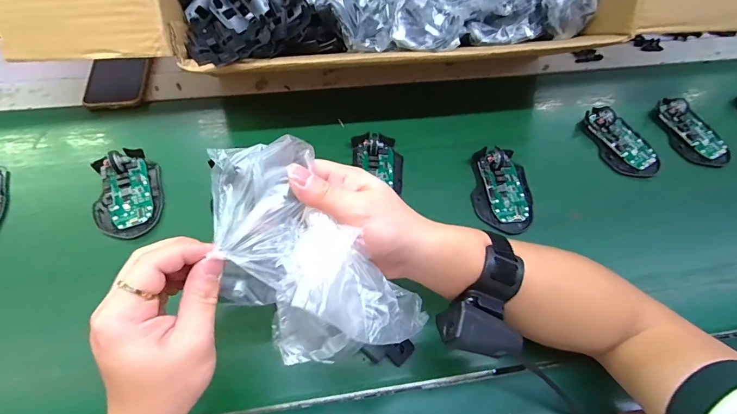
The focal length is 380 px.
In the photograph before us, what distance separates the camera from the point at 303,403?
14.43 inches

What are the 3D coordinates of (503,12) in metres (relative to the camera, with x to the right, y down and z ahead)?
(0.154, -0.221, 0.433)

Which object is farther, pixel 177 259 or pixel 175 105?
pixel 175 105

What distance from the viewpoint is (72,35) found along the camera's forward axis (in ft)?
1.203

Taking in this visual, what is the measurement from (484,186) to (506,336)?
214mm

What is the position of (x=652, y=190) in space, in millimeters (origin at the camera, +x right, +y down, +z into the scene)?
(374, -22, 502)

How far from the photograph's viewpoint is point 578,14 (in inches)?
18.00

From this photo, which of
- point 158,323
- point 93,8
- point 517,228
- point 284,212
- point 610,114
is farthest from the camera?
point 610,114

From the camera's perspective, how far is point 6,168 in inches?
17.83

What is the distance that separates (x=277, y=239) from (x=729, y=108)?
682 millimetres

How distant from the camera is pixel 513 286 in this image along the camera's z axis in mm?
316

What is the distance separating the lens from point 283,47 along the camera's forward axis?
1.421 feet

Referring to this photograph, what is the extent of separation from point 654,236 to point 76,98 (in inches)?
30.60

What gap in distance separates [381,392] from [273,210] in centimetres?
22.1

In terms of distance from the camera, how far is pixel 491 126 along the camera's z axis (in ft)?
1.797

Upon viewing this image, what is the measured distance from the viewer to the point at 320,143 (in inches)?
20.43

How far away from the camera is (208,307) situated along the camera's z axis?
26.0cm

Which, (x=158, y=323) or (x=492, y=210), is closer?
(x=158, y=323)

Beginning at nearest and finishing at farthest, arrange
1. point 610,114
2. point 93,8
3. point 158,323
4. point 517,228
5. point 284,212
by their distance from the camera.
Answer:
point 158,323 < point 284,212 < point 93,8 < point 517,228 < point 610,114

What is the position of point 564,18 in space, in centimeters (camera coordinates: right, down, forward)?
(22.8, -21.9, 44.2)

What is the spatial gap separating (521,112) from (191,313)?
49.6 cm

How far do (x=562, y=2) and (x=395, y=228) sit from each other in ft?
1.150

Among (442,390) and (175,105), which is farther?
(175,105)
